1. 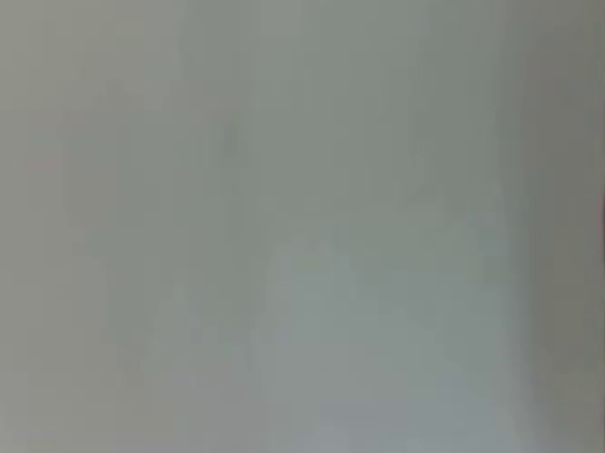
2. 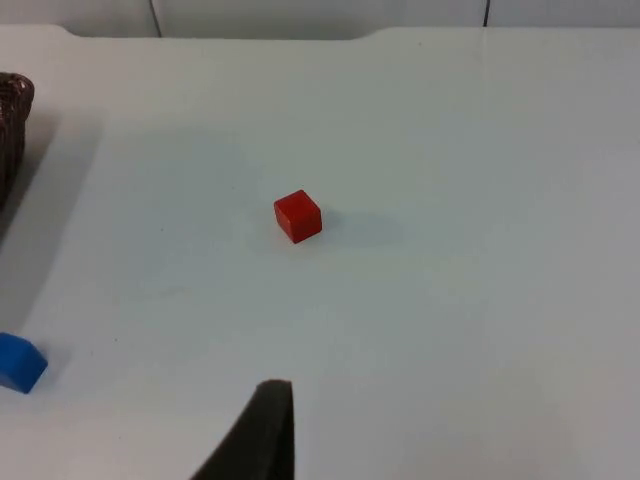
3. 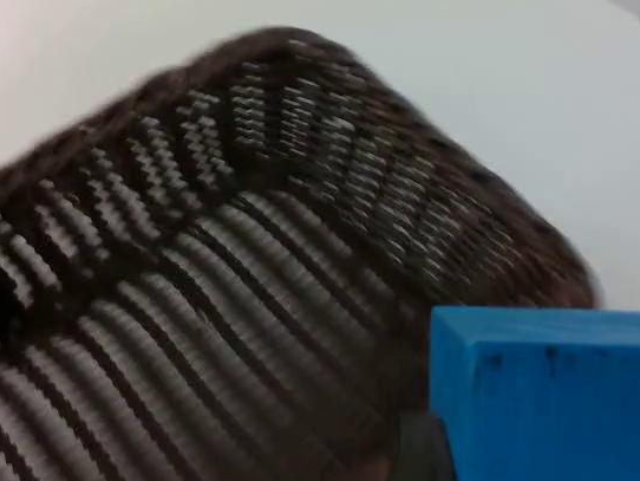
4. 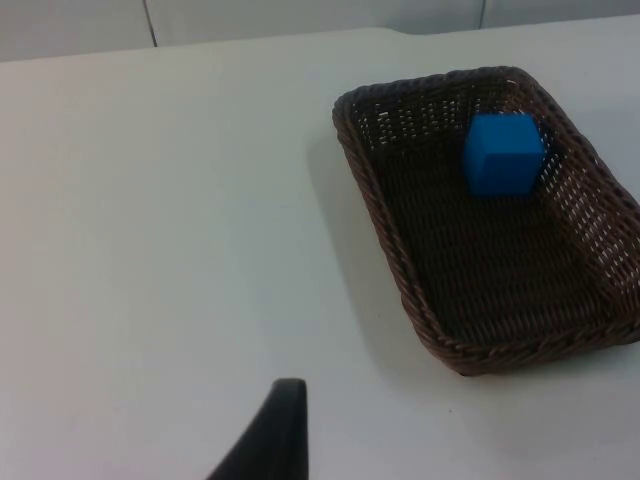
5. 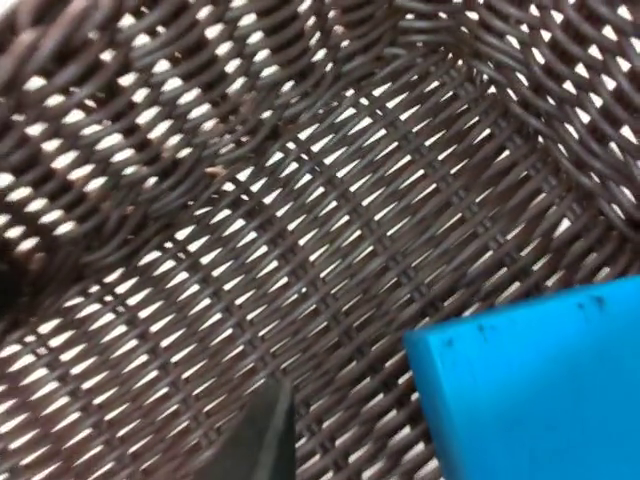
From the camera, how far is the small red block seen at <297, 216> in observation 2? 49.9 centimeters
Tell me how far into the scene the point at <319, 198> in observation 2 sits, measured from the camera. 55.0 centimeters
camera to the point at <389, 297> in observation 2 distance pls 47.4 centimeters
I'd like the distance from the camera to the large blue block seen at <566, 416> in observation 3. 8.9 centimeters
